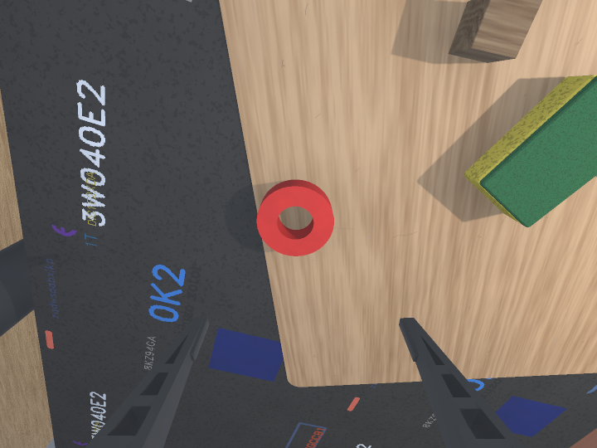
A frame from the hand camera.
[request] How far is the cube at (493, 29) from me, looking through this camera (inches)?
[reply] It's about 6.5 in away.
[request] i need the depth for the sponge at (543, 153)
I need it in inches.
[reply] I'd say 7.8 in.
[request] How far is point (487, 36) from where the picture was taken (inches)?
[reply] That's 6.6 in.
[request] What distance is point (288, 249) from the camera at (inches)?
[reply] Maybe 9.8 in.
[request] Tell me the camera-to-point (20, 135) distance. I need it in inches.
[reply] 9.0 in, roughly.
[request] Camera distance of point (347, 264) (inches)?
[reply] Approximately 11.0 in.
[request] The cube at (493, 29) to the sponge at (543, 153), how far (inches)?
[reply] About 3.7 in.
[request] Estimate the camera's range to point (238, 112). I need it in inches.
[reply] It's 8.6 in away.
